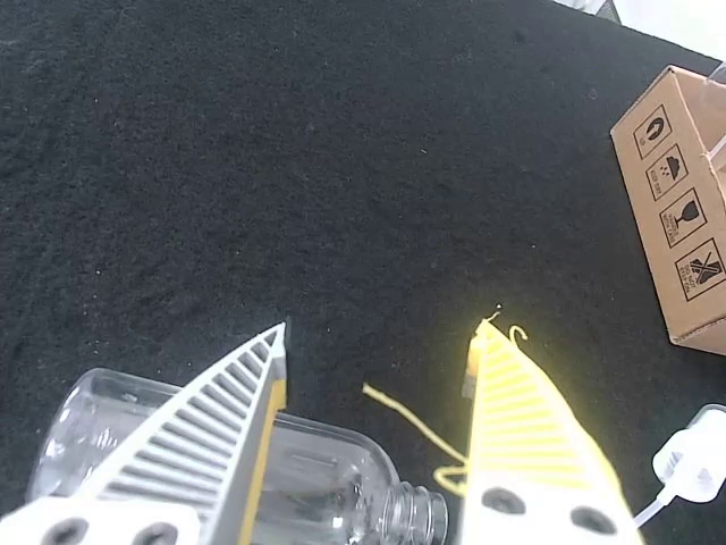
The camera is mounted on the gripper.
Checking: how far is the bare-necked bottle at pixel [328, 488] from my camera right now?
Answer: 169 mm
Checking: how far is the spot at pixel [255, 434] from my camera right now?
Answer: 100 mm
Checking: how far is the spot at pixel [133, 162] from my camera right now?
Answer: 227 mm
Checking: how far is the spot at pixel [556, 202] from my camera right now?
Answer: 282 mm
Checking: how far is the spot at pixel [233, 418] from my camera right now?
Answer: 98 mm
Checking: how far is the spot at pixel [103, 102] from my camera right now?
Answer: 242 mm
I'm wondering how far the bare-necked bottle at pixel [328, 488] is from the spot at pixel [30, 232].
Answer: 146 mm
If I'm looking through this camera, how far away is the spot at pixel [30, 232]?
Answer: 197 mm
